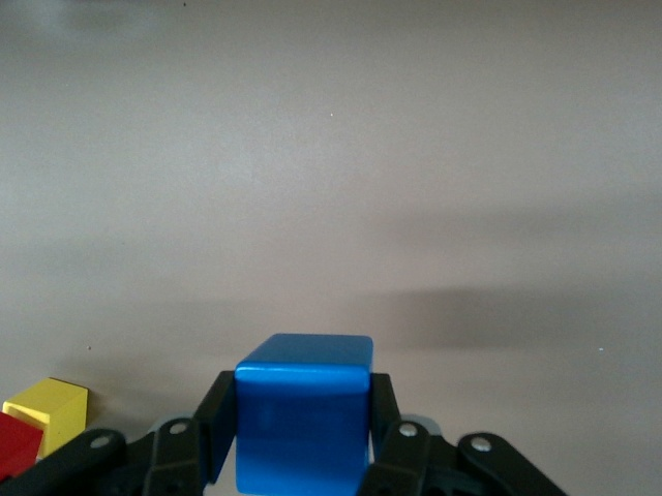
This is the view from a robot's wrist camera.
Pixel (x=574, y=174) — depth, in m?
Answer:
0.306 meters
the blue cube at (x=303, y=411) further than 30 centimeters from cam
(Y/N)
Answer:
N
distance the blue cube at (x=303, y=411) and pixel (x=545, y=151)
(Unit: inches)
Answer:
10.8 inches
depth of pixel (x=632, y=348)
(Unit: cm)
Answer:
32.1 centimeters
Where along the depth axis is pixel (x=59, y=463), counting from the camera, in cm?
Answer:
10.0 centimeters
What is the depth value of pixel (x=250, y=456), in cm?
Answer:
14.7 centimeters
